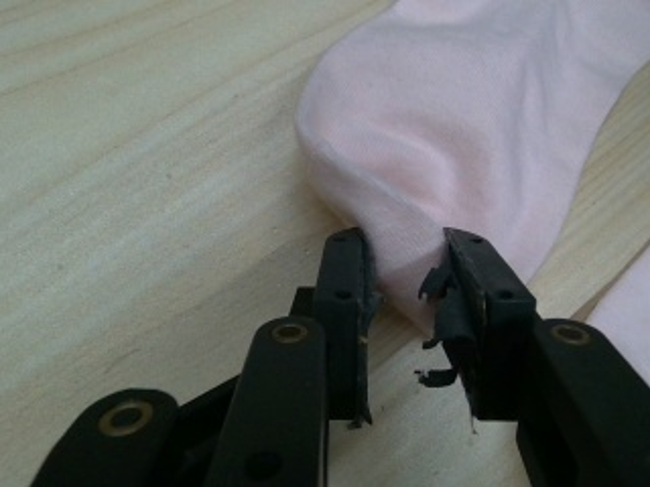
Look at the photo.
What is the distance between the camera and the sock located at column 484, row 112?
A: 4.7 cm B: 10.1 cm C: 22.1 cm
B: 10.1 cm
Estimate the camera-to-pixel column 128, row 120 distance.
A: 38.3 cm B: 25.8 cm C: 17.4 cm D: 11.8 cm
D: 11.8 cm
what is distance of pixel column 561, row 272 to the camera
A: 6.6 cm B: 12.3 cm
B: 12.3 cm
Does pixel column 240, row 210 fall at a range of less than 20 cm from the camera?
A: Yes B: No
A: Yes
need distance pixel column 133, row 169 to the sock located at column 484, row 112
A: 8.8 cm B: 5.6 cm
A: 8.8 cm
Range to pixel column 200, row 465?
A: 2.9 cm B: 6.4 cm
B: 6.4 cm
